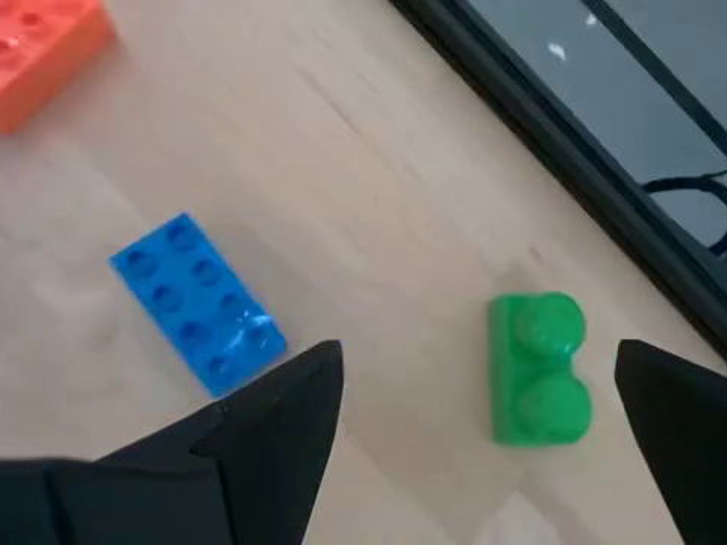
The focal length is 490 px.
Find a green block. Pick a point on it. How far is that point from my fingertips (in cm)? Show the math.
Where the fingertips would meet: pixel (480, 357), depth ≈ 10.9 cm
Green block: pixel (539, 394), depth ≈ 18.5 cm
Ahead = object depth − fingertip depth = 18.5 − 10.9 = 7.6 cm
Right of the fingertips ≈ 3.0 cm
Down from the fingertips ≈ 2.7 cm
Distance = √(ahead² + right² + down²) = √(7.6² + 3.0² + 2.7²) = 8.6 cm
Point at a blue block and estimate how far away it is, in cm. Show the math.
Position in the image: (220, 330)
Opposite edges: (164, 331), (236, 276)
Span in pixels = √((236 − 164)² + (331 − 276)²) = 91 px
True span ≈ 3.1 cm
Distance = focal length × true span / span in pixels = 490 × 3.1 / 91 = 16.7 cm
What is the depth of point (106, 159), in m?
0.197
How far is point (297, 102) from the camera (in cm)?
22.3
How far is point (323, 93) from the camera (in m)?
0.227
